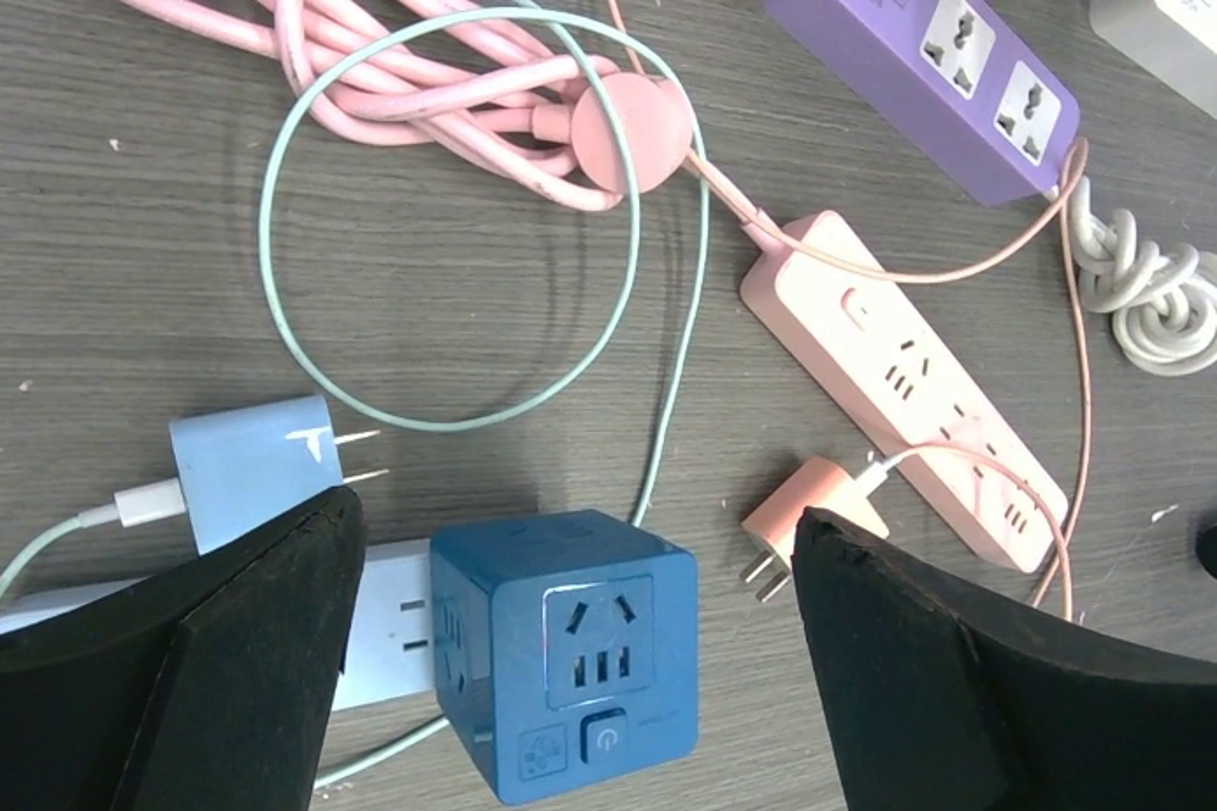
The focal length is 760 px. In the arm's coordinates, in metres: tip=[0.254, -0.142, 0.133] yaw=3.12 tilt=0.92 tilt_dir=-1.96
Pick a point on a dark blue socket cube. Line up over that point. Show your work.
Dark blue socket cube: at (566, 592)
Where the gripper would land: (434, 467)
Error right in the image ≈ 0.013 m
Error up in the image ≈ -0.025 m
Image right, in the arm's axes = (cos(yaw), sin(yaw)) = (cos(3.12), sin(3.12)) = (-1.000, 0.022)
Image up, in the arm's axes = (-sin(yaw), cos(yaw)) = (-0.022, -1.000)
Move = error right × image right + error up × image up = 0.013 × (-1.000, 0.022) + (-0.025) × (-0.022, -1.000) = (-0.012, 0.025) m
New position = tip + move = (0.254, -0.142) + (-0.012, 0.025) = (0.242, -0.117) m
Length of the move = √((-0.012)² + 0.025²) = 0.028 m
Lined up to begin with (within 0.02 m)? 0.028 ≥ 0.02, so no
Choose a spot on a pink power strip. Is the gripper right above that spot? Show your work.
Pink power strip: at (840, 316)
Where the gripper would land: (434, 467)
Error right in the image ≈ 0.153 m
Error up in the image ≈ 0.055 m
Image right, in the arm's axes = (cos(yaw), sin(yaw)) = (cos(3.12), sin(3.12)) = (-1.000, 0.022)
Image up, in the arm's axes = (-sin(yaw), cos(yaw)) = (-0.022, -1.000)
Move = error right × image right + error up × image up = 0.153 × (-1.000, 0.022) + 0.055 × (-0.022, -1.000) = (-0.154, -0.052) m
New position = tip + move = (0.254, -0.142) + (-0.154, -0.052) = (0.100, -0.194) m
Length of the move = √((-0.154)² + (-0.052)²) = 0.163 m
Lined up (within 0.02 m)? 0.163 ≥ 0.02, so no
